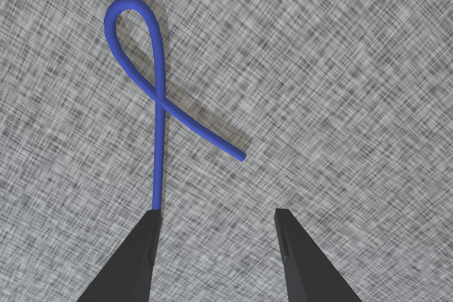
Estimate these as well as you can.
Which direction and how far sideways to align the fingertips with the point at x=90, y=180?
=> left 9.0 cm
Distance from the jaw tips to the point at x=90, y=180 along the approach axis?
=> around 6.9 cm
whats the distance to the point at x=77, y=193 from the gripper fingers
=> around 13.7 cm
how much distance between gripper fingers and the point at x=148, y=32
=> around 11.5 cm
